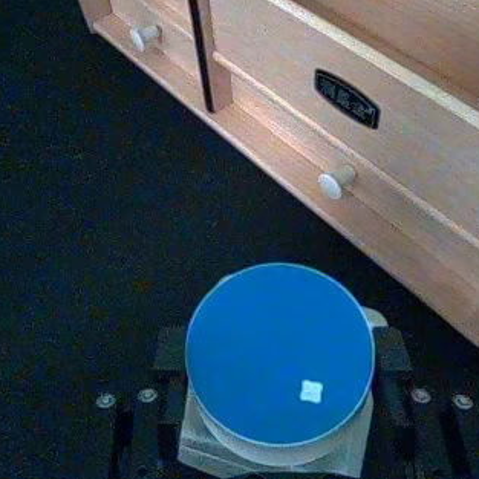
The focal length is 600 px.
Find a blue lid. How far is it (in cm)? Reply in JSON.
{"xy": [280, 343], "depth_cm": 15.0}
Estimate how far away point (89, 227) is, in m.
0.27
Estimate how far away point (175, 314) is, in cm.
23.9
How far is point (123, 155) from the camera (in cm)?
29.5
